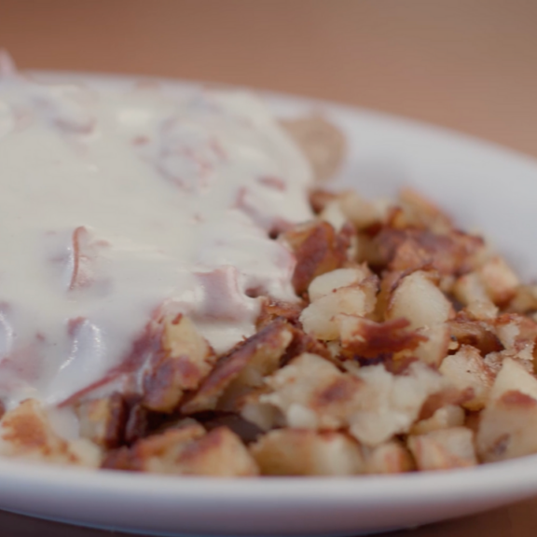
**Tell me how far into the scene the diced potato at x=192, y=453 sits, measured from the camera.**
26.1 cm

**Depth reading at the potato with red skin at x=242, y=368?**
28.1 cm

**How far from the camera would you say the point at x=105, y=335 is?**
29.9 cm

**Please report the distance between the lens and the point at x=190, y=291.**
31.1 cm

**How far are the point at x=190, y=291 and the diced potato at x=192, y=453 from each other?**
6.0 cm

